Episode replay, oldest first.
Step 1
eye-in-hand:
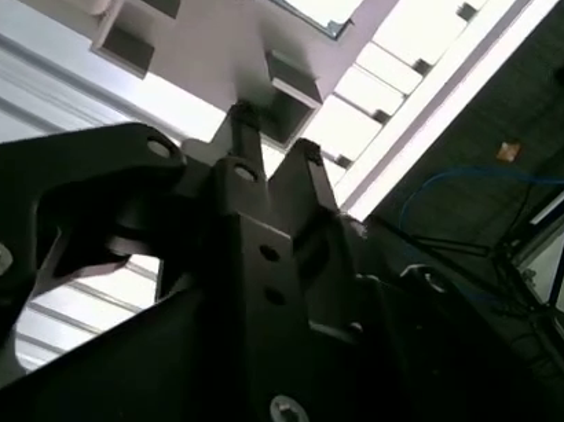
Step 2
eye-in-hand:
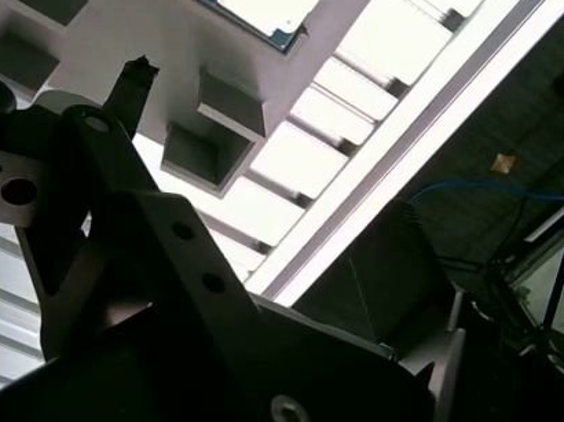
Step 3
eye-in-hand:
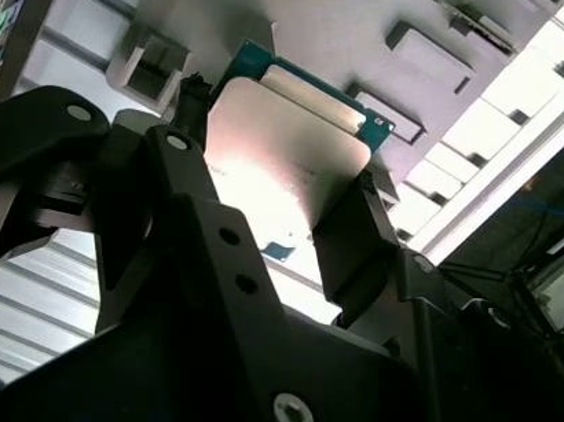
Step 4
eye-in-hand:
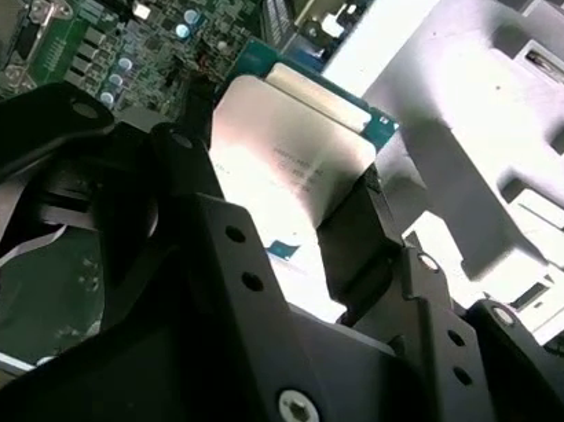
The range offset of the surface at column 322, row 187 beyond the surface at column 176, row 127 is 33 millimetres.
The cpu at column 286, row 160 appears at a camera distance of 145 millimetres.
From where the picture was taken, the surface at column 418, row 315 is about 102 millimetres away.
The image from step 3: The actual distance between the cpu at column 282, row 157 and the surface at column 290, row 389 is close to 89 millimetres.
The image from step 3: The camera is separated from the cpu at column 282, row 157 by 149 millimetres.
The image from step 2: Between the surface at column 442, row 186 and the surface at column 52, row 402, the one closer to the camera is the surface at column 52, row 402.
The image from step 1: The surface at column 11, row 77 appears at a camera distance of 321 millimetres.
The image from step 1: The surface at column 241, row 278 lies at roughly 85 millimetres from the camera.
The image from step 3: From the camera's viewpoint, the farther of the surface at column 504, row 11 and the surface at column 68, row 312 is the surface at column 68, row 312.
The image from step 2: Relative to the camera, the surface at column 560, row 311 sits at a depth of 1367 millimetres.
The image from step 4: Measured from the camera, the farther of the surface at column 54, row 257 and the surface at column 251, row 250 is the surface at column 54, row 257.
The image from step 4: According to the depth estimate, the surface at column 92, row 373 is 64 millimetres from the camera.
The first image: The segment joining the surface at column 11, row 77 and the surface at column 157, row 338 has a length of 305 millimetres.
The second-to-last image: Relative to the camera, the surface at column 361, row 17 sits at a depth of 333 millimetres.
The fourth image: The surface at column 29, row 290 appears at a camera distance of 291 millimetres.
